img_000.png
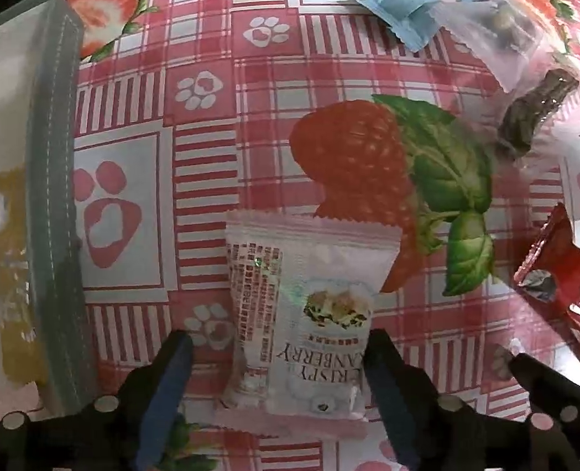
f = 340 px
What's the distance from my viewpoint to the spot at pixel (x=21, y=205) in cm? 10.7
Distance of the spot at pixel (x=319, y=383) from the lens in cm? 10.3
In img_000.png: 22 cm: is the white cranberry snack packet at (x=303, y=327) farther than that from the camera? No
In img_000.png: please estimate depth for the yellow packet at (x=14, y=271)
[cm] 10.2
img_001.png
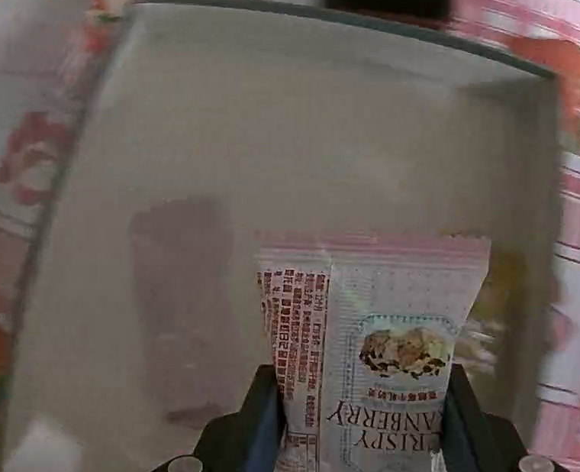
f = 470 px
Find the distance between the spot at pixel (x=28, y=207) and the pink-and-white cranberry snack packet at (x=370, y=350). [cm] 18.4
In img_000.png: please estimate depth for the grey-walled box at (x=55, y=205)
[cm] 10.7
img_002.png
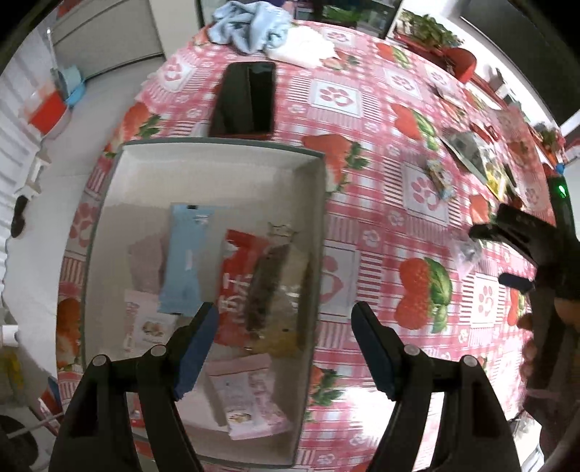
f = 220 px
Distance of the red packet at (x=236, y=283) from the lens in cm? 16.6
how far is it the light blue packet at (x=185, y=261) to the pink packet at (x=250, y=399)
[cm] 12.2
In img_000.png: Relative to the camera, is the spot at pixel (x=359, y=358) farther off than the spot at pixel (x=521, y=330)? No
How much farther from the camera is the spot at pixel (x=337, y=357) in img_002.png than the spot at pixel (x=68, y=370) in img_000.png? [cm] 8.7
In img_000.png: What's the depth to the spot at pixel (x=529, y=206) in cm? 12.5
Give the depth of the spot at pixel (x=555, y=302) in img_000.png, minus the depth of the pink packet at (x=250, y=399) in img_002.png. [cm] -3.4
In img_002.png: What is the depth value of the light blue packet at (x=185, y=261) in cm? 16.3
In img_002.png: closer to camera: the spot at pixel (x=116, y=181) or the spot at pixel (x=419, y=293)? spot at pixel (x=116, y=181)
